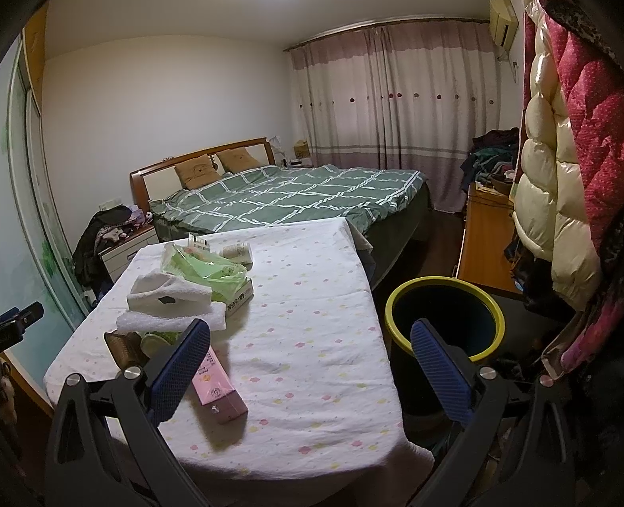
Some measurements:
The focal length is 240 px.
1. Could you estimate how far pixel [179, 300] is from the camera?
28 centimeters
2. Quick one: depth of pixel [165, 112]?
194 centimeters
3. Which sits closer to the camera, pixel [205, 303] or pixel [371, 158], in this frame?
Pixel [205, 303]
